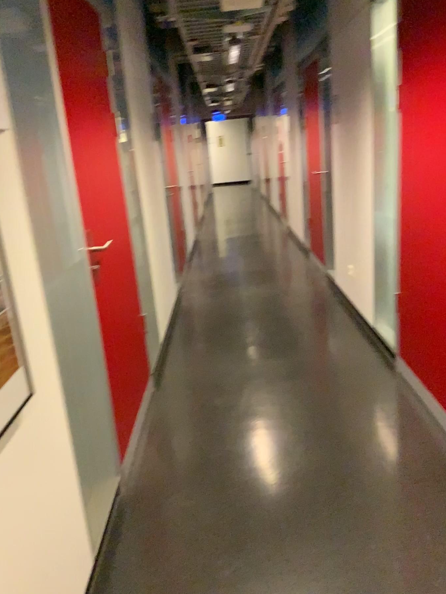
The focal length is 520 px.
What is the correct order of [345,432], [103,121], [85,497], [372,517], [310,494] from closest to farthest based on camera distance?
[85,497] < [372,517] < [310,494] < [103,121] < [345,432]

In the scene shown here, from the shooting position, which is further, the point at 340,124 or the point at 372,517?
the point at 340,124

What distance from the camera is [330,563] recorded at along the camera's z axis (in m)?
1.79

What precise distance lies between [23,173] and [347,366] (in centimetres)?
244

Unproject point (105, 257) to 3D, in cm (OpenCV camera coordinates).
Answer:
(-49, -16, 219)

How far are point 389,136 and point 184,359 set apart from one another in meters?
1.94

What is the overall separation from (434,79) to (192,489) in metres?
2.11

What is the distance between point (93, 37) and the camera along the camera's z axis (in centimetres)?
226

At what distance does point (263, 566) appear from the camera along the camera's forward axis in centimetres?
181

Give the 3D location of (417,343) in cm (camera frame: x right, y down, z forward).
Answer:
(107, 26, 290)

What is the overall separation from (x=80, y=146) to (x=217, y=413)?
1572 mm

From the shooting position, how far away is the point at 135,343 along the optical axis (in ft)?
9.06

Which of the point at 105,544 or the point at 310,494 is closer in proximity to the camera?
the point at 105,544

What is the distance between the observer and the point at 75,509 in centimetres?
157

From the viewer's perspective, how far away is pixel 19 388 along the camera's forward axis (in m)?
1.20

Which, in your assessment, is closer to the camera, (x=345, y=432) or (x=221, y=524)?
(x=221, y=524)

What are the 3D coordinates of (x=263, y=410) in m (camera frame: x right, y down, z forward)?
(0.22, 0.62, 2.85)

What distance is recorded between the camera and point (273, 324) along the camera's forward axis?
4120mm

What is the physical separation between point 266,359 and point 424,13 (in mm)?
2151

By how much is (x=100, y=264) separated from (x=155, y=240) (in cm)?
178

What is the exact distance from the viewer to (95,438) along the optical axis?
6.52 feet

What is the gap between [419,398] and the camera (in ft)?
9.12

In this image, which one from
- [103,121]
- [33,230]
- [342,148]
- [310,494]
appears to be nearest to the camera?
[33,230]
